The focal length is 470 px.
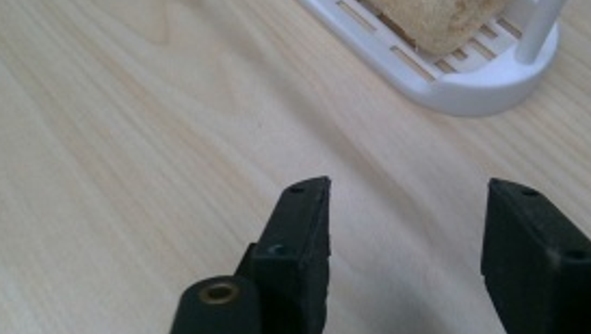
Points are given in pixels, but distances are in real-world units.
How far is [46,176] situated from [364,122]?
104 millimetres

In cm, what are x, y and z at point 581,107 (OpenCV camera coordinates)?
(10.5, -2.2, 16.1)

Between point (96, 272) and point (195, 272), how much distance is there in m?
0.028

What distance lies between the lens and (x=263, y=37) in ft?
0.606

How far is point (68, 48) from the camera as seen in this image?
0.187 m

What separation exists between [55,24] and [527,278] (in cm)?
19.0

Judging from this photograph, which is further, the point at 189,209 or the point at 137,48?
the point at 137,48

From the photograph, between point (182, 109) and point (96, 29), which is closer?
point (182, 109)

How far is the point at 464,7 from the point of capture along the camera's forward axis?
0.154 meters

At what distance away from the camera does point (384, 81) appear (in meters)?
0.171

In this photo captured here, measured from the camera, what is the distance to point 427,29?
15.4 centimetres

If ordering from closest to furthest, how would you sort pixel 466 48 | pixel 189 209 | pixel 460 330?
pixel 460 330 → pixel 189 209 → pixel 466 48

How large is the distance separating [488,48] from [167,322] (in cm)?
14.6

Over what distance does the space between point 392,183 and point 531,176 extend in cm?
4.7

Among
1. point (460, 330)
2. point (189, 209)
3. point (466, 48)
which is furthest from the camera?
point (466, 48)

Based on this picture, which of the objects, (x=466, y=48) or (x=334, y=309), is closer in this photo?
(x=334, y=309)

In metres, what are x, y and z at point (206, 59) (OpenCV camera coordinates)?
(-0.032, -0.040, 0.181)

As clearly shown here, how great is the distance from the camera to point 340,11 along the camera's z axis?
18.4 centimetres

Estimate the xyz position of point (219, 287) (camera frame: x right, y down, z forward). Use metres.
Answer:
(-0.011, 0.018, 0.071)

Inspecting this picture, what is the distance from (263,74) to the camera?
0.176 metres

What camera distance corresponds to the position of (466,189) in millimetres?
148

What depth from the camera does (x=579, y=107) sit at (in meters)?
0.161

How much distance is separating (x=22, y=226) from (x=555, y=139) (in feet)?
0.572
